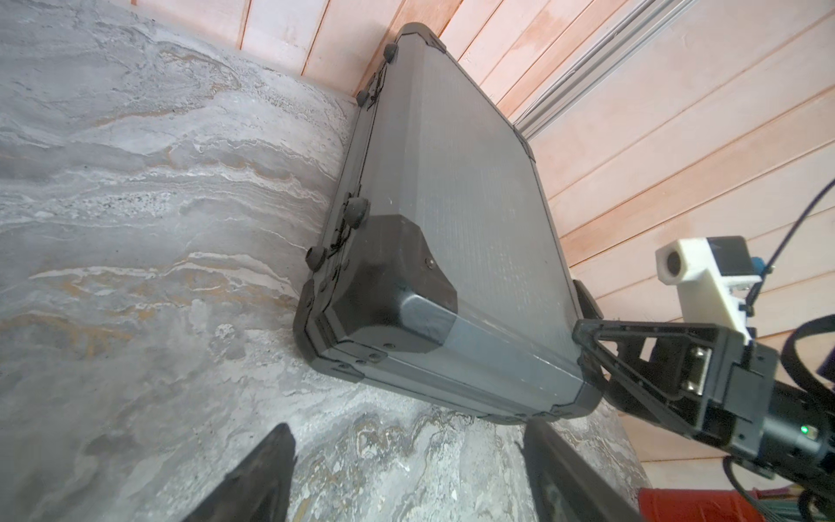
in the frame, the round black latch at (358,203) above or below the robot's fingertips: Above
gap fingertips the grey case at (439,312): 5 centimetres
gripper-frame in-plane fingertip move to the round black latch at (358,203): Left by 3 centimetres, then up by 5 centimetres
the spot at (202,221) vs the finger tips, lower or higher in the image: Higher
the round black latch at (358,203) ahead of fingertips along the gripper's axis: 9 centimetres
